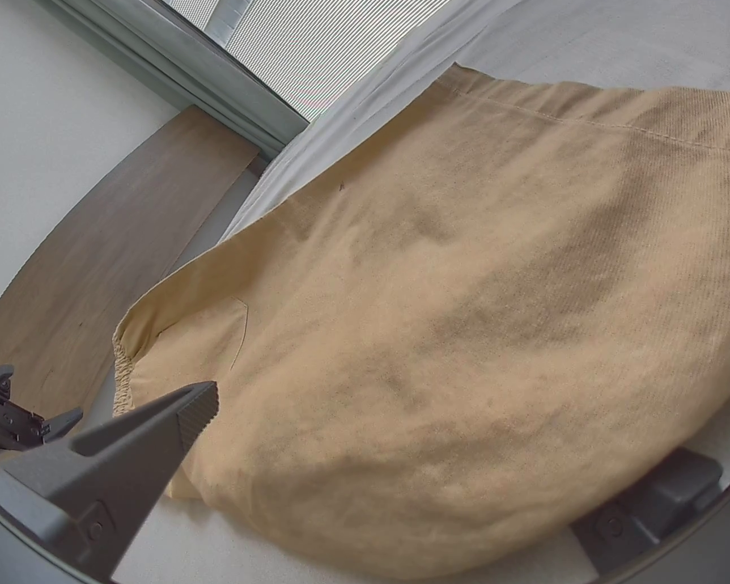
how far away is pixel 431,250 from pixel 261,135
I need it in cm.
Roughly 128.2 cm in a straight line.
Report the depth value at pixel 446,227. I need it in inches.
The camera is 4.2 in from pixel 446,227.
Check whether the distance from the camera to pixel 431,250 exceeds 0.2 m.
no
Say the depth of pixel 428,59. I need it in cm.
About 31.3 cm.
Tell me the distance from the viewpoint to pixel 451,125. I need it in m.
Depth: 0.149 m.
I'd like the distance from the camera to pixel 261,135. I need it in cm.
110.5 cm from the camera.
